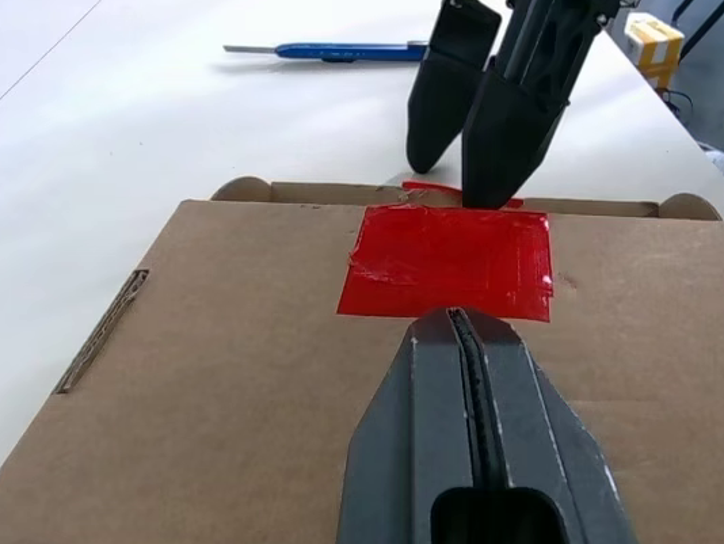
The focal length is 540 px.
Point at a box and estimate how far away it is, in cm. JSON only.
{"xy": [170, 487], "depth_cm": 9.0}
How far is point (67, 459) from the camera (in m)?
0.096
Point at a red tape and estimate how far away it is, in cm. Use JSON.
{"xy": [420, 258], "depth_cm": 12.7}
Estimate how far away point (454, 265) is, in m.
0.125
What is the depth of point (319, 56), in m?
0.348
